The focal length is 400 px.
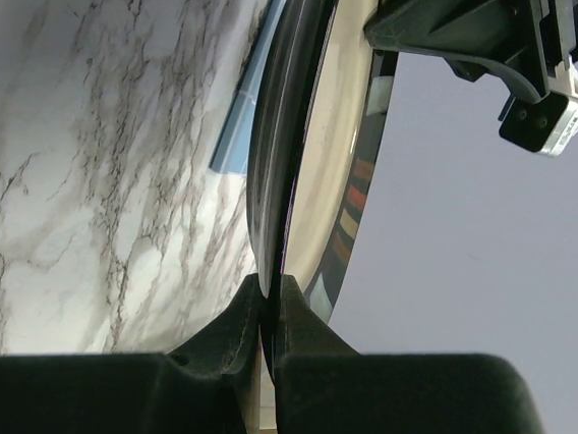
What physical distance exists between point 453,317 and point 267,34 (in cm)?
50.9

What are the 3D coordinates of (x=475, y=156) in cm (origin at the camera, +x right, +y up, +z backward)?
(28.8, 9.3, -61.6)

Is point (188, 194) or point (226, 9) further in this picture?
point (188, 194)

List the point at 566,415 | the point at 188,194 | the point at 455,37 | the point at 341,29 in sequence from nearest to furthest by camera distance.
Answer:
the point at 341,29, the point at 455,37, the point at 188,194, the point at 566,415

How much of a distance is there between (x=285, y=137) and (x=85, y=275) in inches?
7.91

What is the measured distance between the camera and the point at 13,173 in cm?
17.3

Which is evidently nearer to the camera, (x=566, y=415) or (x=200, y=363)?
(x=200, y=363)

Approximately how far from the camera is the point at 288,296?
11.6 centimetres

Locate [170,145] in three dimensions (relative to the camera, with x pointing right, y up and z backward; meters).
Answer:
(-0.083, 0.050, -0.282)

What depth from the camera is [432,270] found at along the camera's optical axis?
0.635 metres

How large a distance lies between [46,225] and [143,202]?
0.081 meters

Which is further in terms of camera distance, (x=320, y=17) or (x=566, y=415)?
(x=566, y=415)

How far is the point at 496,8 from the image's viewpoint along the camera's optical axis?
0.224 meters

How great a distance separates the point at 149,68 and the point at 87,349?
0.200 m

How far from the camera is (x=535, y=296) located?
594 millimetres

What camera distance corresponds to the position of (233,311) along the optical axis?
105mm

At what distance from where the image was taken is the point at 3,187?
0.171 metres

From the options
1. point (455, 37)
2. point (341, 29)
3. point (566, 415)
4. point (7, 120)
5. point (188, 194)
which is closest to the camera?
point (7, 120)

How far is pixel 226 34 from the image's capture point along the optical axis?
0.958 ft

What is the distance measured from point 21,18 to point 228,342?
149 millimetres

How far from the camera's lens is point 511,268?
603mm

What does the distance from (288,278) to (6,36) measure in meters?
0.137

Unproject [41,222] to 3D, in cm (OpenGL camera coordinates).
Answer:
(-12.4, -0.3, -19.8)
